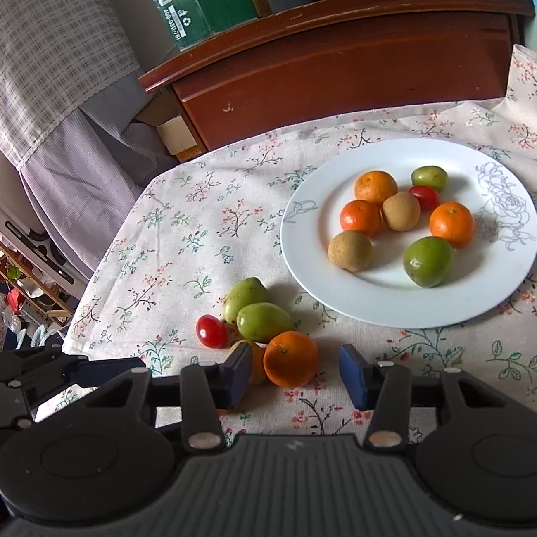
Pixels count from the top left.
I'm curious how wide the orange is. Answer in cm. 3.2
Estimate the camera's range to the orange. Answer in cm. 16.2
